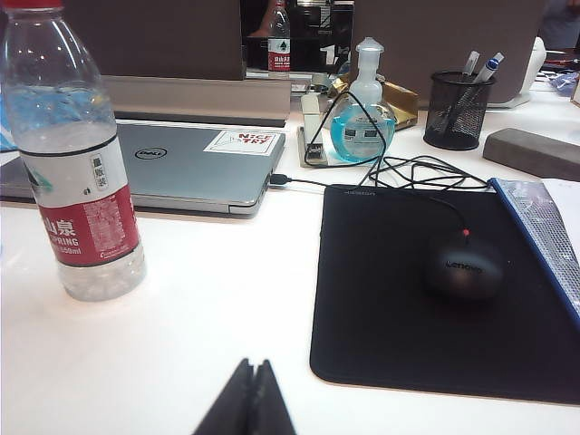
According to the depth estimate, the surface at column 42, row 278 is 353 mm from the camera.
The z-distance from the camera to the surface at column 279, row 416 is 78 mm.
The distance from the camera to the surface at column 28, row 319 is 312 mm.
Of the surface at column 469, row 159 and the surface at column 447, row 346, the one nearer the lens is the surface at column 447, row 346.
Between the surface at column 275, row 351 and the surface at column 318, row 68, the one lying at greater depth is the surface at column 318, row 68.
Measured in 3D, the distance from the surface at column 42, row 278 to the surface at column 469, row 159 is 540 mm.
